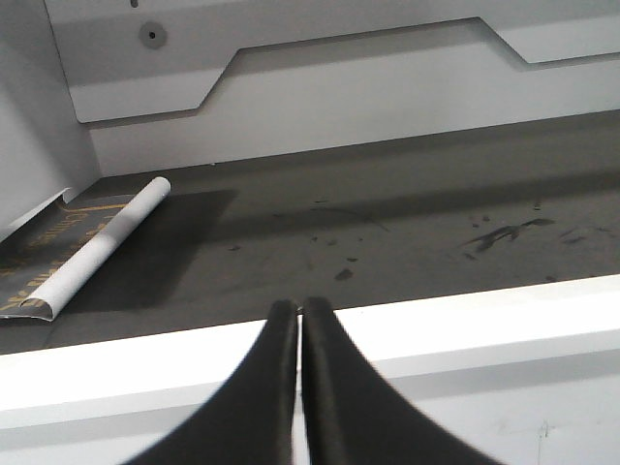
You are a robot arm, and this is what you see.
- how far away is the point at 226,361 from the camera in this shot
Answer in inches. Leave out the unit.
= 14.6
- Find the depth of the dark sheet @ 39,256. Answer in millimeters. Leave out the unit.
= 673
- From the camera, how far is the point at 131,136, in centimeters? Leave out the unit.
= 108.6
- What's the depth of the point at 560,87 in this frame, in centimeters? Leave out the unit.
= 108.0
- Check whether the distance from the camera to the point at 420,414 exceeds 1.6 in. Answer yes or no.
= Yes.
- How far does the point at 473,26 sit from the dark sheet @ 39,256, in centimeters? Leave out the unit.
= 93.2
